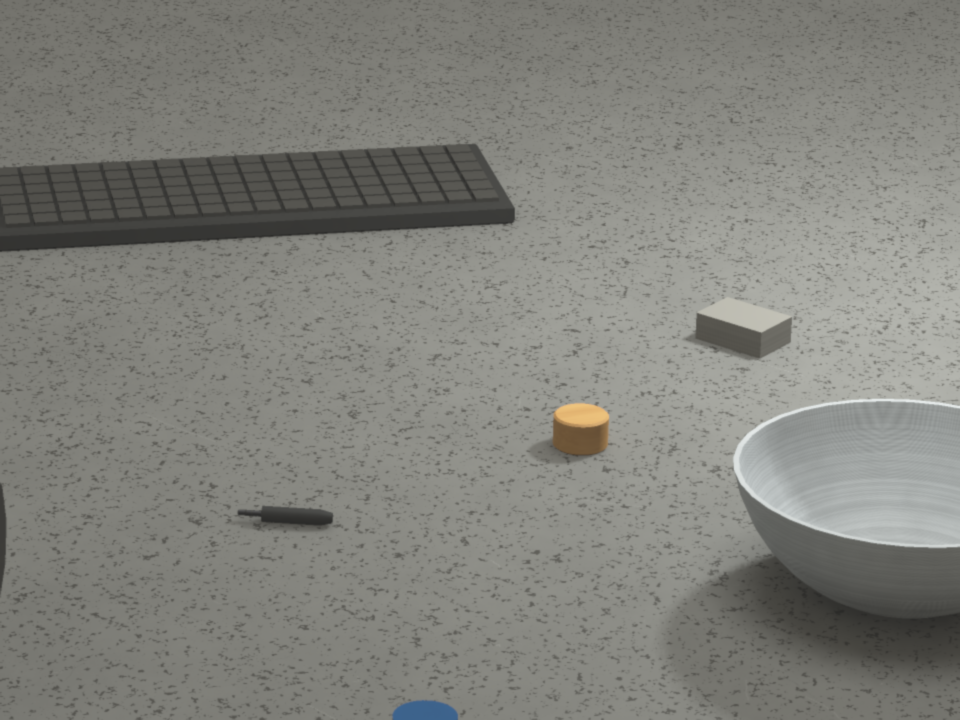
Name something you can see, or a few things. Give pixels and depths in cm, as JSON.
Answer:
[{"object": "block", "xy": [743, 327], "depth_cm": 225.9}, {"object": "plug", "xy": [290, 515], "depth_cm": 201.9}]

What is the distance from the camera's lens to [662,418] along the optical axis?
217.0cm

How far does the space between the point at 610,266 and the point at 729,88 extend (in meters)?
0.390

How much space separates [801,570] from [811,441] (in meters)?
0.129

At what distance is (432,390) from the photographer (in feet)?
7.225

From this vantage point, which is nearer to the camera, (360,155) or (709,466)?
(709,466)

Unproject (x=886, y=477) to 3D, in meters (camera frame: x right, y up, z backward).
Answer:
(0.231, -0.067, -2.028)

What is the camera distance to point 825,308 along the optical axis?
2338 millimetres

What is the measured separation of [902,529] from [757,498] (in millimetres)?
144

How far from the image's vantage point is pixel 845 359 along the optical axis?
2.260 metres

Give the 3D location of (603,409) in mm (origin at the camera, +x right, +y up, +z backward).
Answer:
(74, -30, -2130)

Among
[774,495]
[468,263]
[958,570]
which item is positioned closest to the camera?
[958,570]

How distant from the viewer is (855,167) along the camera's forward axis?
2587mm

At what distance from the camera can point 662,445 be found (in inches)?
84.00

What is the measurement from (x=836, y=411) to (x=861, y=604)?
0.507 ft

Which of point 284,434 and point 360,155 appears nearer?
point 284,434

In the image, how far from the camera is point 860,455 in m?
2.029

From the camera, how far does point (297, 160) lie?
2.529m
